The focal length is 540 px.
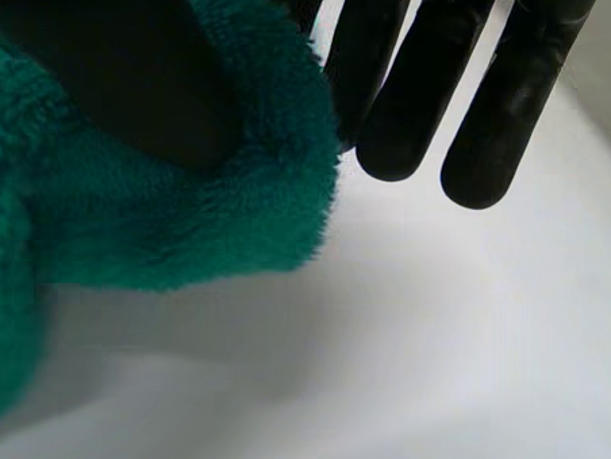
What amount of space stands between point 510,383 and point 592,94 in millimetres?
476

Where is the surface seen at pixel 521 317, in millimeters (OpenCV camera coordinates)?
(115, 47, 286)

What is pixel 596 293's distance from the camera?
1.152 ft

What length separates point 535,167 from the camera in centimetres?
42.3

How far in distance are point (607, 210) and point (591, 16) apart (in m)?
0.28

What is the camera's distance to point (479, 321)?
26.6 cm

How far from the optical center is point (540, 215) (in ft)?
1.22

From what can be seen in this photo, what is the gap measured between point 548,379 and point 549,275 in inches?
3.11

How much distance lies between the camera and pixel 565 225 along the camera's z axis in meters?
0.39

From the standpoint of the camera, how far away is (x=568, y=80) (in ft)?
2.02

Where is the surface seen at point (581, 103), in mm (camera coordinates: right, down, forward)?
(324, -147, 608)

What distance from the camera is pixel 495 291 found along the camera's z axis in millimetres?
286

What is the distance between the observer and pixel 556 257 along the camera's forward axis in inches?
13.69

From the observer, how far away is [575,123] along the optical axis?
1.845ft

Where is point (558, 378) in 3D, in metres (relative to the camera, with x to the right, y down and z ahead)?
(0.130, 0.076, 0.275)
